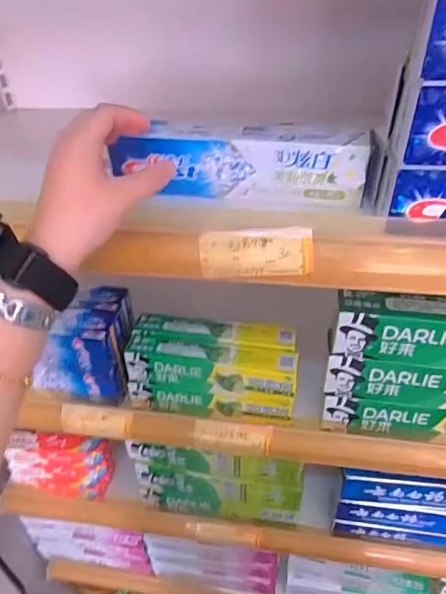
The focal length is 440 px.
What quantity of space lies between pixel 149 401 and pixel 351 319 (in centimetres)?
25.2

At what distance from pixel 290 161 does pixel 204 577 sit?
29.71 inches

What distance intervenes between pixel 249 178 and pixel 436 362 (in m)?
0.24

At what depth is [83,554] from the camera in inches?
33.19

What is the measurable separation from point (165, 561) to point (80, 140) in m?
0.78

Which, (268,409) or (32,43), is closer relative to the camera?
(268,409)

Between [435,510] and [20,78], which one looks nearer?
[435,510]

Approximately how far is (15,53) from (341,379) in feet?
2.13

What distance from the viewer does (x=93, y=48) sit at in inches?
28.11

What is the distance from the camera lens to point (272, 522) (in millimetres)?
644

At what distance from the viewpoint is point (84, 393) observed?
1.719ft

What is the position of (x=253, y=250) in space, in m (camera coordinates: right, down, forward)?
(0.024, -0.037, 0.350)

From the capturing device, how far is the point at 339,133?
14.69 inches

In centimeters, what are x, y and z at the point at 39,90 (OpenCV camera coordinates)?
(-28.9, -32.6, 69.5)

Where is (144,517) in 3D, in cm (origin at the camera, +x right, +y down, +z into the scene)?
(-12.3, 34.8, 69.5)

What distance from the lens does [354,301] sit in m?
0.41

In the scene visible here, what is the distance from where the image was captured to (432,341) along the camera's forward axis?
400 mm

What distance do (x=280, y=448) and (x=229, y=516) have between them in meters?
0.20

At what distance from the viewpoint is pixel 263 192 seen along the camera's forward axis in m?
0.40

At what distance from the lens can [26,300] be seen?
0.26m

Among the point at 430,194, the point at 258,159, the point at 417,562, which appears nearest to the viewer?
the point at 430,194

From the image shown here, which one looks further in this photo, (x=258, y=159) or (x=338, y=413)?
(x=338, y=413)

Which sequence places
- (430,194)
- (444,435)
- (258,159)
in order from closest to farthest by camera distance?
(430,194) → (258,159) → (444,435)
